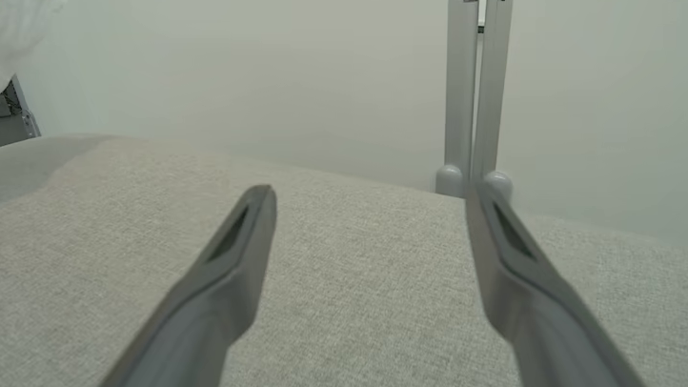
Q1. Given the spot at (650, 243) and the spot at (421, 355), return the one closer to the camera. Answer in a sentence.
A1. Between the spot at (650, 243) and the spot at (421, 355), the one more in the foreground is the spot at (421, 355).

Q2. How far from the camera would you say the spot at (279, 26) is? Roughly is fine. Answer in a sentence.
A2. Relative to the camera, the spot at (279, 26) sits at a depth of 69 centimeters.

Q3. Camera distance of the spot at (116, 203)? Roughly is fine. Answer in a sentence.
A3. The range from the camera to the spot at (116, 203) is 36 centimeters.

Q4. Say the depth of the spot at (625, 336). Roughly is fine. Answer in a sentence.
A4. From the viewpoint of this photo, the spot at (625, 336) is 21 centimeters away.

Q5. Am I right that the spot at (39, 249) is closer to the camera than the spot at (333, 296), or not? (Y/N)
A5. N.

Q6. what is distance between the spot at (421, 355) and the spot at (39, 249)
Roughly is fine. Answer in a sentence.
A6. As the crow flies, the spot at (421, 355) to the spot at (39, 249) is 25 centimeters.

